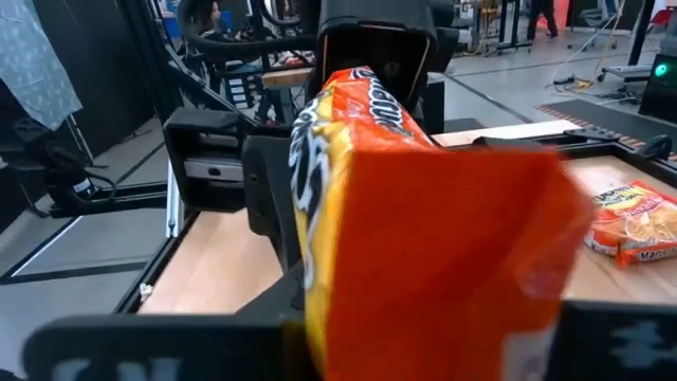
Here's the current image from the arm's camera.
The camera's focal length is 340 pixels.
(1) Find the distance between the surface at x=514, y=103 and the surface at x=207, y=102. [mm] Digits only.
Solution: 3232
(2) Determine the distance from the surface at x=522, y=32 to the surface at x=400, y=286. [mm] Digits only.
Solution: 5571
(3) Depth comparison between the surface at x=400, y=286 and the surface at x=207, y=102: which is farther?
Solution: surface at x=207, y=102
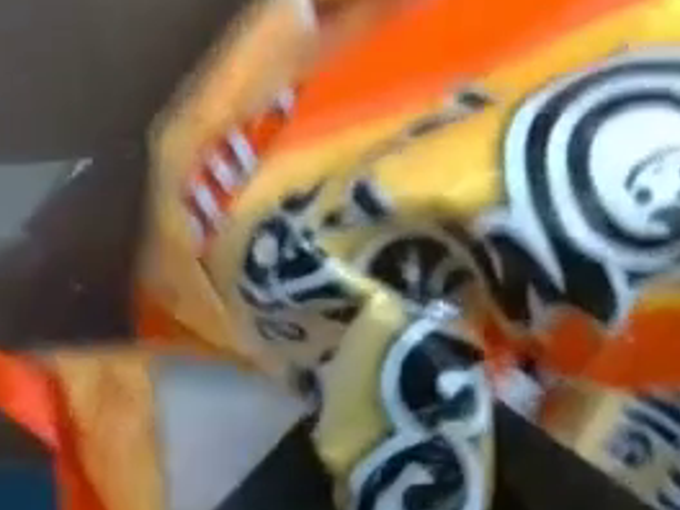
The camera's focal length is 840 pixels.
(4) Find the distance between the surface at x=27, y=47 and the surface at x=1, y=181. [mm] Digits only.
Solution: 25
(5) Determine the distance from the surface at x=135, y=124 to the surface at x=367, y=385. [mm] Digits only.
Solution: 100
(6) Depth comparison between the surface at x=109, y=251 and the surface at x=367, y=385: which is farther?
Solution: surface at x=109, y=251
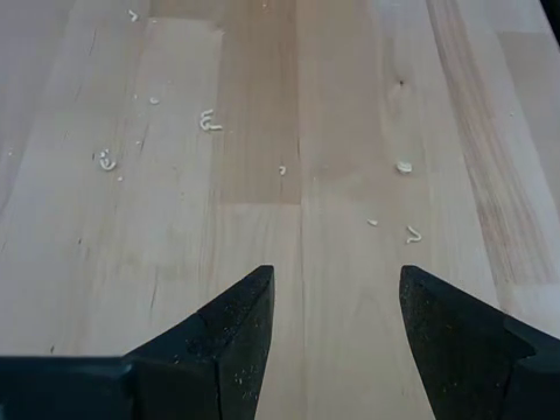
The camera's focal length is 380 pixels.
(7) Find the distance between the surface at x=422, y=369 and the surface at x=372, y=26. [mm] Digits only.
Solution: 241
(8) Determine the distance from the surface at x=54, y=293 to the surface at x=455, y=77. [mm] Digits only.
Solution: 261
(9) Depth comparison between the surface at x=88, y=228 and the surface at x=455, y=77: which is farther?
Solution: surface at x=455, y=77
